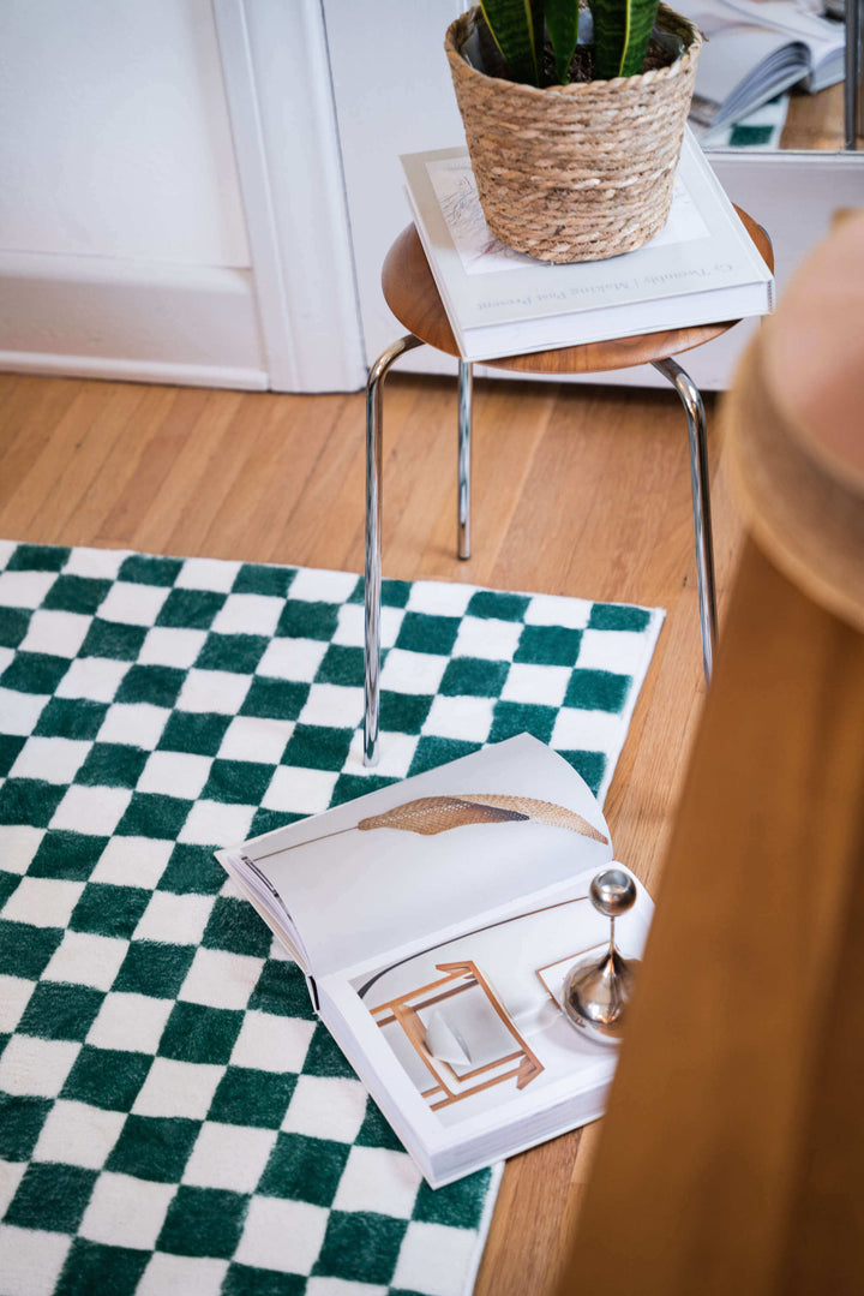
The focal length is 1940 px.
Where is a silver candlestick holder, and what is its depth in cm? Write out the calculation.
Location: (606, 972)
Opposite edges: (593, 1038), (617, 869)
Span in pixels = sqrt((617 - 593)^2 + (1038 - 869)^2) = 171 px
Real span ≈ 14.2 cm
Depth = focal length * real span / span in pixels = 1940 * 14.2 / 171 = 161.1 cm
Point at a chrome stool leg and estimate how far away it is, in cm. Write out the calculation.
Location: (375, 547)
Opposite edges: (367, 760), (382, 353)
Span in pixels = sqrt((382 - 367)^2 + (760 - 353)^2) = 407 px
Real span ≈ 37.2 cm
Depth = focal length * real span / span in pixels = 1940 * 37.2 / 407 = 177.3 cm
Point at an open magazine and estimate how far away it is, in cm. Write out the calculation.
Location: (454, 948)
Opposite edges: (411, 781), (508, 1153)
Span in pixels = sqrt((508 - 411)^2 + (1153 - 781)^2) = 384 px
Real span ≈ 33.3 cm
Depth = focal length * real span / span in pixels = 1940 * 33.3 / 384 = 168.2 cm
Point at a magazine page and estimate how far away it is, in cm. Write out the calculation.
Location: (432, 852)
Opposite edges: (280, 902), (591, 798)
Span in pixels = sqrt((591 - 280)^2 + (902 - 798)^2) = 328 px
Real span ≈ 29.1 cm
Depth = focal length * real span / span in pixels = 1940 * 29.1 / 328 = 172.1 cm
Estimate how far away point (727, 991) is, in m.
0.845
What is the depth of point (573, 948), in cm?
168.4
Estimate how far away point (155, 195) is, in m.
2.344
